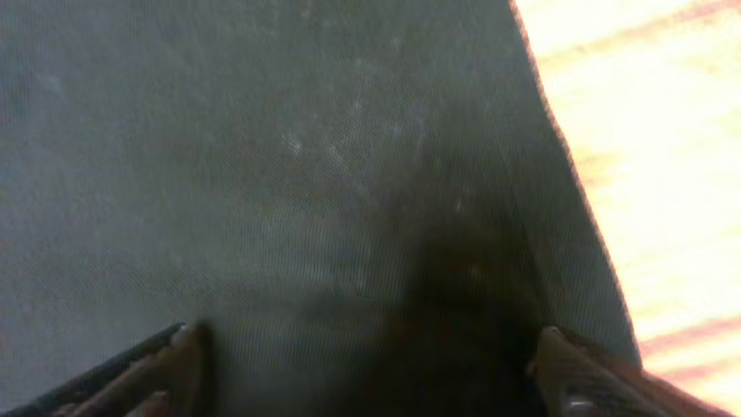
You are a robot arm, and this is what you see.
TCP centering move for the black fabric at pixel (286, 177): left: 0.024 m, up: 0.032 m
jaw tips to the black fabric forward along the approach axis: 0.033 m
